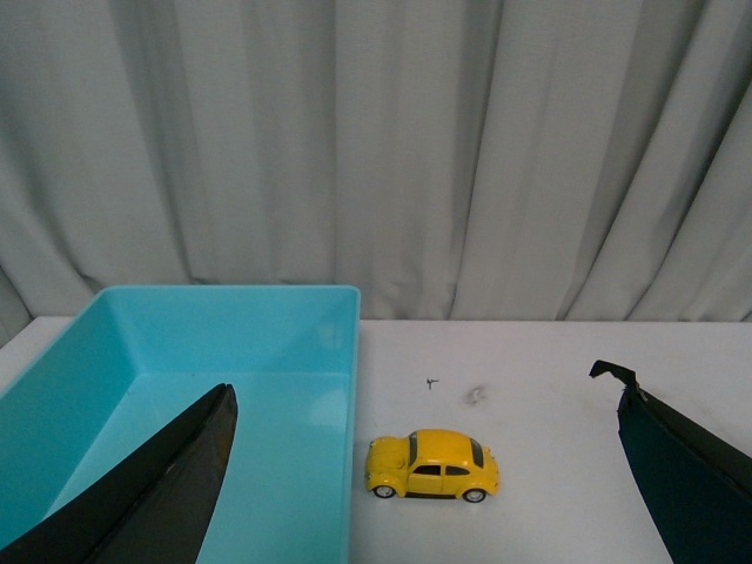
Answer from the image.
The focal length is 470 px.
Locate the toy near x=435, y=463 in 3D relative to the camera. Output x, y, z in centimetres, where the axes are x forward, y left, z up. 35.1, -4.5, -13.1
